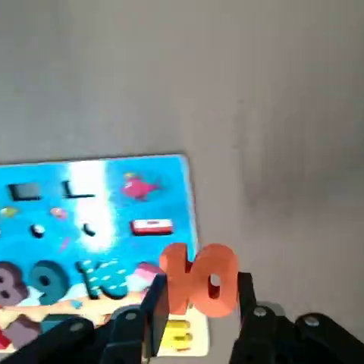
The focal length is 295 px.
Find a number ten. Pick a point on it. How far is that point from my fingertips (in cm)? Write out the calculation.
Where the fingertips would meet: pixel (204, 286), depth ≈ 15.6 cm
Number ten: pixel (199, 280), depth ≈ 14.3 cm
Ahead = object depth - fingertip depth = 14.3 - 15.6 = -1.3 cm
Right of the fingertips ≈ -0.2 cm
Down from the fingertips ≈ -0.7 cm
Straight-line distance = √(ahead² + right² + down²) = √((-1.3)² + (-0.2)² + (-0.7)²) = 1.5 cm
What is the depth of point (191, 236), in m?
0.21
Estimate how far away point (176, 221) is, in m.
0.21
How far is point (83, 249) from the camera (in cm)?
22.6
